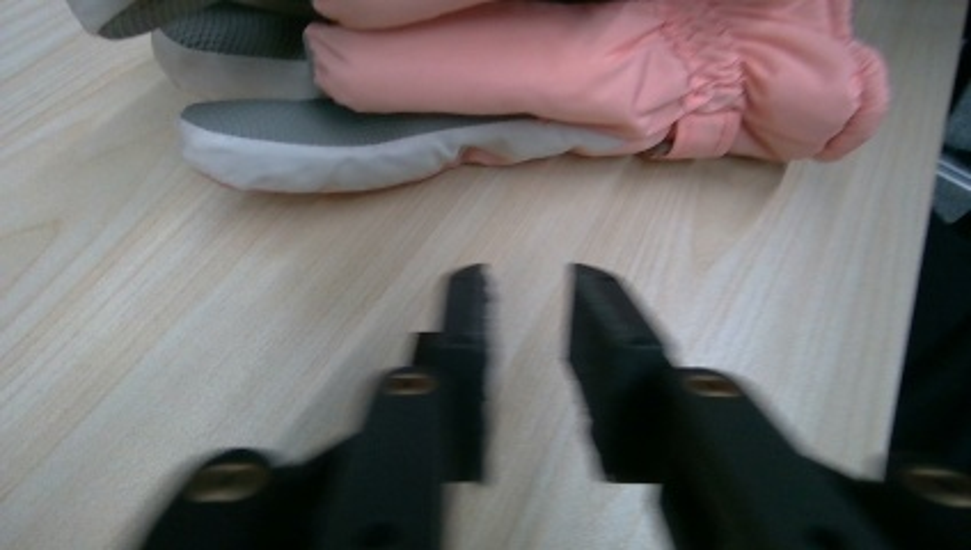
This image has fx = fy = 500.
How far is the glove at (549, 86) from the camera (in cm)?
14.2
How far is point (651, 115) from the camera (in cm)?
14.5
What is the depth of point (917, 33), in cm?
23.6
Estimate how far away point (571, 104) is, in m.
0.14
